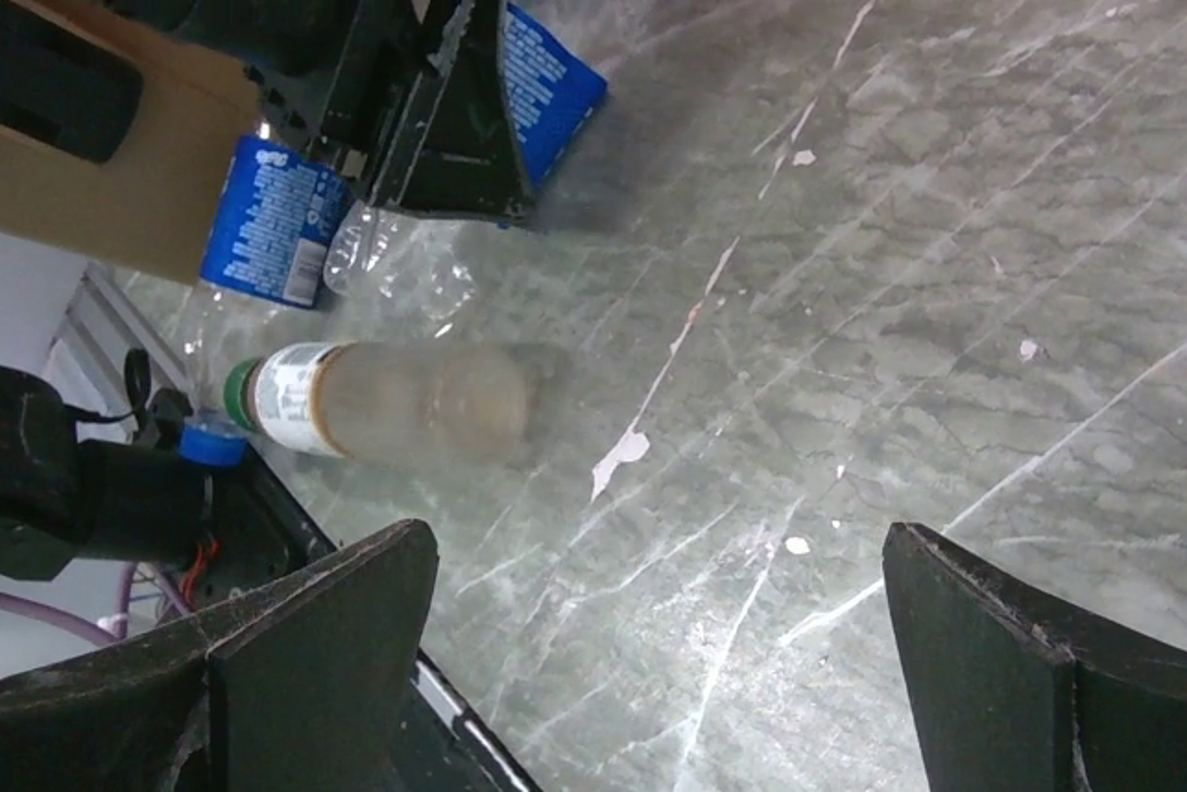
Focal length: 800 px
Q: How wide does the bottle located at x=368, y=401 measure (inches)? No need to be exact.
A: 2 inches.
